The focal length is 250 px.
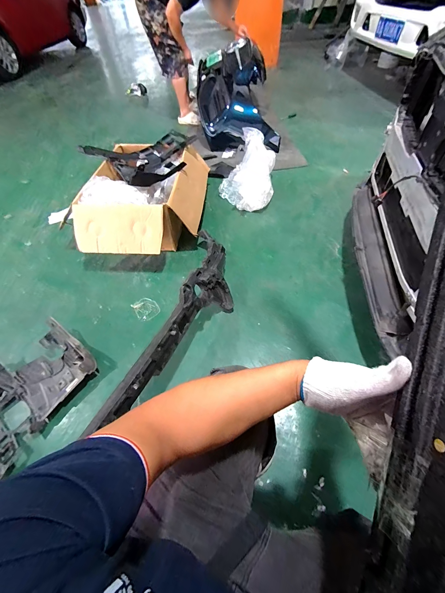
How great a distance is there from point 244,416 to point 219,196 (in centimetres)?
153.9

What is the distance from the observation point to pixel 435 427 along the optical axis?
0.229 m

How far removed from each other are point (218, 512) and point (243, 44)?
115.54 inches

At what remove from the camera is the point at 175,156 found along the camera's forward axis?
151.5cm

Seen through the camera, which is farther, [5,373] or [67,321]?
[67,321]

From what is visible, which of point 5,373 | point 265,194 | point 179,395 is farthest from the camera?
point 265,194

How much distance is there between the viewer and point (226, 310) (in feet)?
3.613

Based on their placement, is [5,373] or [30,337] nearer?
[5,373]

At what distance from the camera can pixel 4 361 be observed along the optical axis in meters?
1.032

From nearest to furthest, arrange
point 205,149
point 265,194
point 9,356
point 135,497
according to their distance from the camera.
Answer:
point 135,497 < point 9,356 < point 265,194 < point 205,149

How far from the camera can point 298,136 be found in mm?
2084

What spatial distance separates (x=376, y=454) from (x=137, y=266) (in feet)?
4.204

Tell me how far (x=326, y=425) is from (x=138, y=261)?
1162 millimetres

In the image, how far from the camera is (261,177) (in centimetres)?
149.6

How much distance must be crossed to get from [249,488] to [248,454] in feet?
0.247

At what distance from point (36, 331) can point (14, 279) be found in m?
0.354

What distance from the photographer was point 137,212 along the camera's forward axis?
1.168m

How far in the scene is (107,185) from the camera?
1.247 m

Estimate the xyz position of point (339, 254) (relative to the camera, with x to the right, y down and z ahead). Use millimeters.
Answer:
(602, -217, 1274)

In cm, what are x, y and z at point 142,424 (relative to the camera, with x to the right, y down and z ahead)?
(-10.4, 16.6, 32.2)

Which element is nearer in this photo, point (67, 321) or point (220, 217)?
point (67, 321)

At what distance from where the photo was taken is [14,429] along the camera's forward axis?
34.31 inches

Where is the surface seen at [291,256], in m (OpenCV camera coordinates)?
(0.363, -0.208, 1.299)
